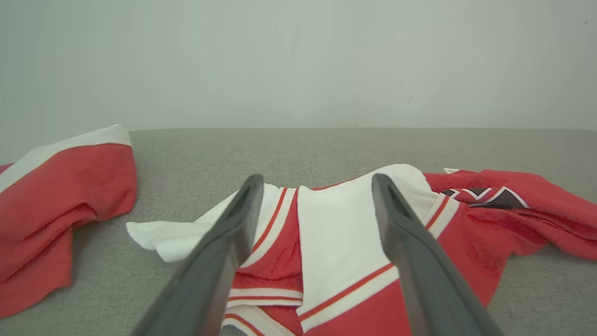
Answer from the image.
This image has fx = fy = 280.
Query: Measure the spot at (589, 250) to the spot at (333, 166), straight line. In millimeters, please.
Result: 252 mm.
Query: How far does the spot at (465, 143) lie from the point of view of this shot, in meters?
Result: 0.408 m.
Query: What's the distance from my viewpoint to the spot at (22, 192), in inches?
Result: 8.3 in.
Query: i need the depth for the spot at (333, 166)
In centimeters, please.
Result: 33.6 cm.
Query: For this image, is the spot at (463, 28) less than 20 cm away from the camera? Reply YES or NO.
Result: NO.
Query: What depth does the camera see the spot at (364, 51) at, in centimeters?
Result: 53.1 cm.
